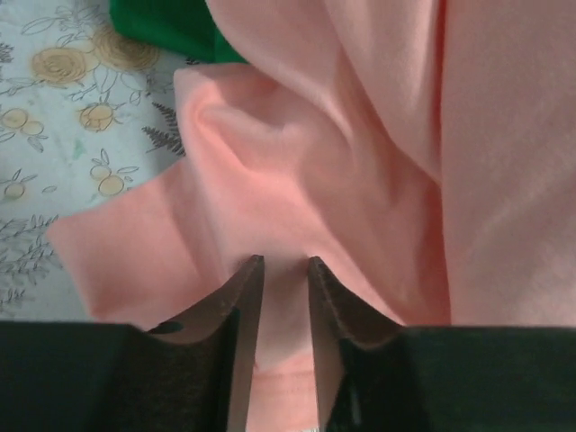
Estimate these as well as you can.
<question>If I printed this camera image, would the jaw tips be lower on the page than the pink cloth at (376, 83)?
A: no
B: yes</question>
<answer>B</answer>
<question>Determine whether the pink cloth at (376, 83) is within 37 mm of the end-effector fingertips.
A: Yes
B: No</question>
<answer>B</answer>
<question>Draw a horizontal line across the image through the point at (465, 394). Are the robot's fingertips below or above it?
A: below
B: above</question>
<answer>B</answer>
